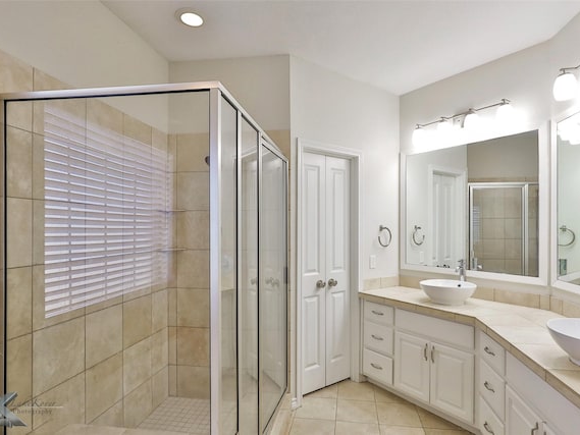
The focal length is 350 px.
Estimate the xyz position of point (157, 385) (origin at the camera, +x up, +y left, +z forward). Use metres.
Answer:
(-0.82, 0.64, 1.72)

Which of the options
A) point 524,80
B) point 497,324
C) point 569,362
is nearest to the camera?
point 569,362

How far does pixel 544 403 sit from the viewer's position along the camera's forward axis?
1.44m

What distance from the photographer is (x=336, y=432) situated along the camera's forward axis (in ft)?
7.63

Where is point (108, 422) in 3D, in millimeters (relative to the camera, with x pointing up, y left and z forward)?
(-942, 832, 1639)

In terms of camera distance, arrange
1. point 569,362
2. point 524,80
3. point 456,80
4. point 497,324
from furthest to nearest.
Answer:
point 456,80, point 524,80, point 497,324, point 569,362

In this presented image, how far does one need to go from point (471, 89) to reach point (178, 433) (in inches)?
121

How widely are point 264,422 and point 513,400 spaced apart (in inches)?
53.1

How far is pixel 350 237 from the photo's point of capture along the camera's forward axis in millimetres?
3097

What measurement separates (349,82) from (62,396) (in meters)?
2.86

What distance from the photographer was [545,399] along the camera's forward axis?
143 cm

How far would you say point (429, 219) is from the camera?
3.09 meters

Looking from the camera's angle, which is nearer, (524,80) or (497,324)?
(497,324)

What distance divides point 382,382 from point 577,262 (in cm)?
165

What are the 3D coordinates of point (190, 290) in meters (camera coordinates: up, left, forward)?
(-0.31, 0.42, 1.50)

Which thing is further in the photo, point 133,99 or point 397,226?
point 397,226

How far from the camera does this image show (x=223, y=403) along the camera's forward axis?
4.61 ft

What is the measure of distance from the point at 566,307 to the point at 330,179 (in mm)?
1857

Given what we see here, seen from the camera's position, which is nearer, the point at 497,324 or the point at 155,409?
the point at 155,409

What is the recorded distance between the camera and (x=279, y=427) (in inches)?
86.2

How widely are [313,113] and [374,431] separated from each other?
2352 millimetres

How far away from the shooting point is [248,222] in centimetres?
178

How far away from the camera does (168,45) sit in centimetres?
248
